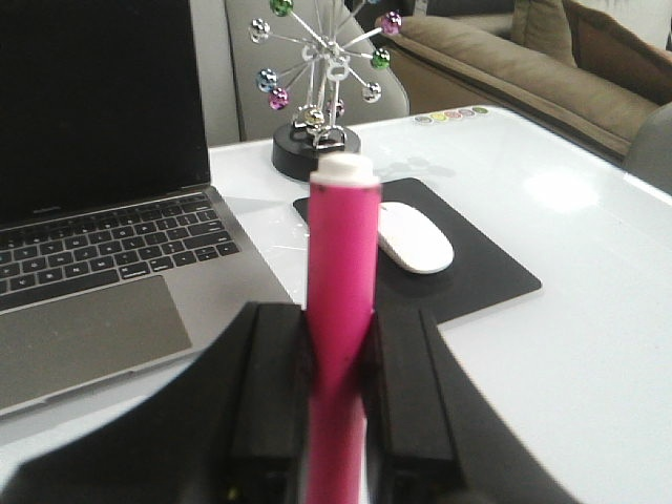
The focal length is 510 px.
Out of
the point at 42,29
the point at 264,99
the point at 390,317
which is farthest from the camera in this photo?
the point at 264,99

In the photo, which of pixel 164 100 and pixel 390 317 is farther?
pixel 164 100

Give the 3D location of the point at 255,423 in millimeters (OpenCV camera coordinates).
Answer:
(-12, 30, 79)

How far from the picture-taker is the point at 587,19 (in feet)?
4.109

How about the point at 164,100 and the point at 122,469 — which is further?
the point at 164,100

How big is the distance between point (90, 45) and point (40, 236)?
0.168 meters

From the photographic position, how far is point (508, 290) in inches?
18.25

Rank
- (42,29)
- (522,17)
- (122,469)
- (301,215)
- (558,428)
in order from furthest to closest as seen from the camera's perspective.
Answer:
(522,17) → (301,215) → (42,29) → (558,428) → (122,469)

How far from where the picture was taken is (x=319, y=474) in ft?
0.378

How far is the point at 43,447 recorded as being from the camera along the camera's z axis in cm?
30.7

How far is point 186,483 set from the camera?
61 millimetres

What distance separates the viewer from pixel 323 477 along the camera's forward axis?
116mm

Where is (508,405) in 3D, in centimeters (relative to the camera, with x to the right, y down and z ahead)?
(12.1, 12.5, 36.5)

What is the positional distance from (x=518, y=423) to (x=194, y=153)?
37.6cm

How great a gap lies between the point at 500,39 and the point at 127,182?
1170mm

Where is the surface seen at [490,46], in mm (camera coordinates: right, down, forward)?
(399, -470, 1341)

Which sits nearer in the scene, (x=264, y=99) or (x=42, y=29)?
(x=42, y=29)

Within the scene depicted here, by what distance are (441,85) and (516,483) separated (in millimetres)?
1440

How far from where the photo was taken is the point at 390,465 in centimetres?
7.3

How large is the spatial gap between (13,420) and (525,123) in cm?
73.0

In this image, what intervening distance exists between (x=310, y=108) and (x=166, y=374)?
358 millimetres

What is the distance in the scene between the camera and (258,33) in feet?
1.681

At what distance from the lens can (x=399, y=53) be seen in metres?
1.533
